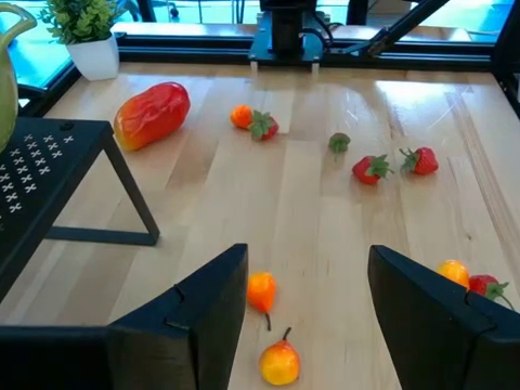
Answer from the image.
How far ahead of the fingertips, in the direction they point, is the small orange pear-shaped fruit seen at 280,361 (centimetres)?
11.2 centimetres
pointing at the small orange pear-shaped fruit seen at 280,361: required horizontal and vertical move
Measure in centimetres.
Left 0.7 centimetres, down 15.2 centimetres
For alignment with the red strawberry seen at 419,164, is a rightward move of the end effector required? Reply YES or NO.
YES
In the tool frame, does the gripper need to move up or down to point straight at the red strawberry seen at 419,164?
Down
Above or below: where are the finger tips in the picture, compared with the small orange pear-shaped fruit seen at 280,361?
Above
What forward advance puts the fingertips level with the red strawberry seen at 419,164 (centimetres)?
31.1 centimetres
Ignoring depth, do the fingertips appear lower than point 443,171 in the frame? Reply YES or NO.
YES
